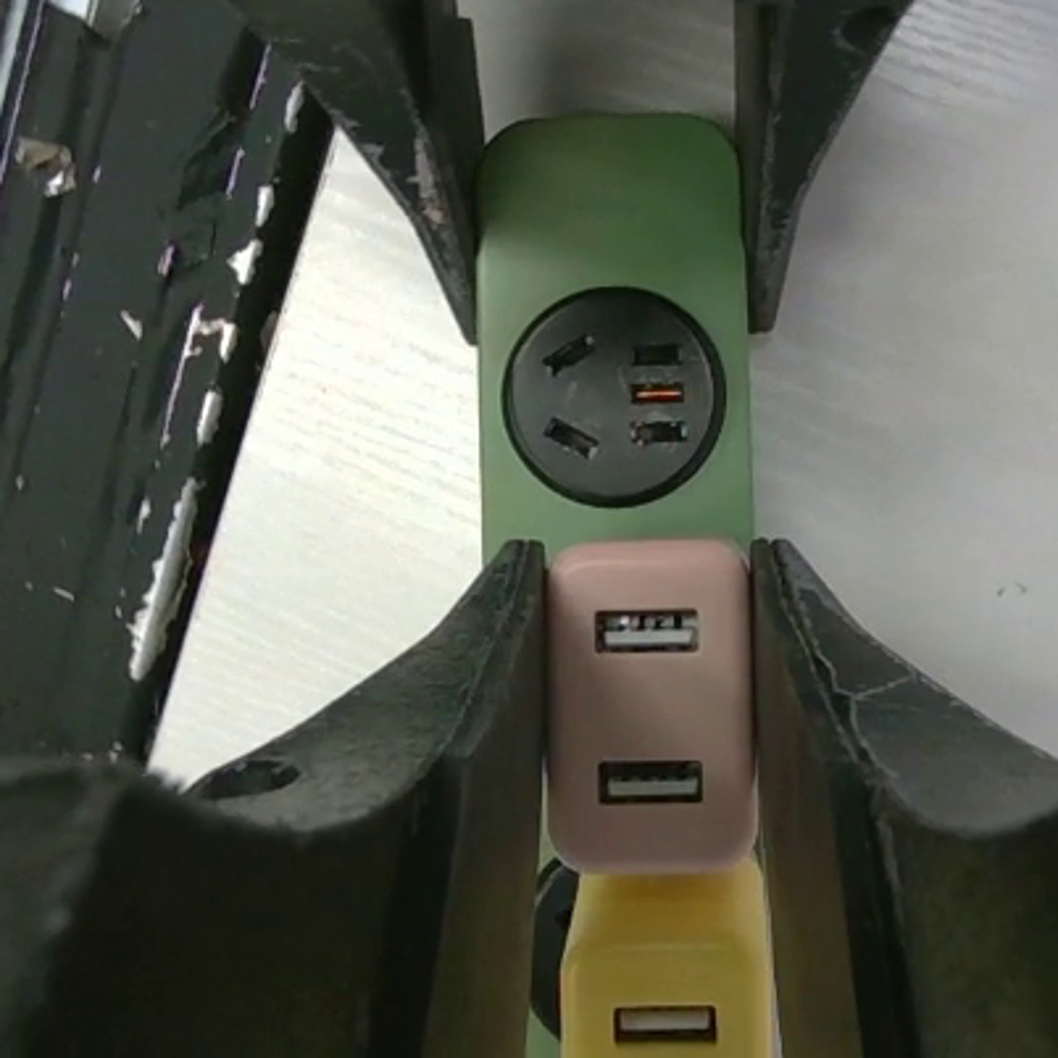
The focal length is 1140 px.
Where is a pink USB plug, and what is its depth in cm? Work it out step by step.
Pixel: (648, 656)
Endpoints: (649, 543), (653, 872)
Size in the image = √((653 − 649)² + (872 − 543)²) = 329 px
True size ≈ 4.2 cm
Distance from the camera = focal length × true size / size in the image = 1140 × 4.2 / 329 = 14.6 cm
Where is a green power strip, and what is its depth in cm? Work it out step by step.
Pixel: (609, 188)
Endpoints: (479, 337), (744, 332)
Size in the image = √((744 − 479)² + (337 − 332)²) = 265 px
True size ≈ 4.5 cm
Distance from the camera = focal length × true size / size in the image = 1140 × 4.5 / 265 = 19.4 cm
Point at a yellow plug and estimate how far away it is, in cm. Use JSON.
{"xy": [664, 964], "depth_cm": 14.5}
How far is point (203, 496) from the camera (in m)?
0.243
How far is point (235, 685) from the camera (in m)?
0.249
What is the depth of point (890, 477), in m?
0.226
